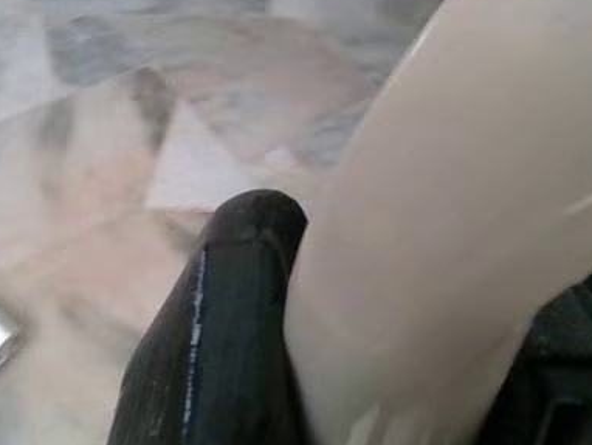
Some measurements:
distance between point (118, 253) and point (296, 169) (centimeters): 32
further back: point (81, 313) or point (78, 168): point (78, 168)
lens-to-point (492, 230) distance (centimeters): 7
